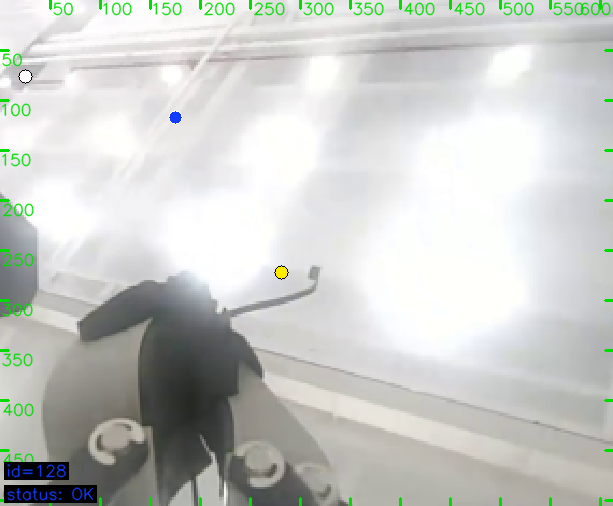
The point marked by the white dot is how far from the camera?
5.71 m.
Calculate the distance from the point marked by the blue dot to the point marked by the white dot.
2.59 m.
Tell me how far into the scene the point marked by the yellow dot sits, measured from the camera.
3.26 m.
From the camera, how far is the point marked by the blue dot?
4.54 m.
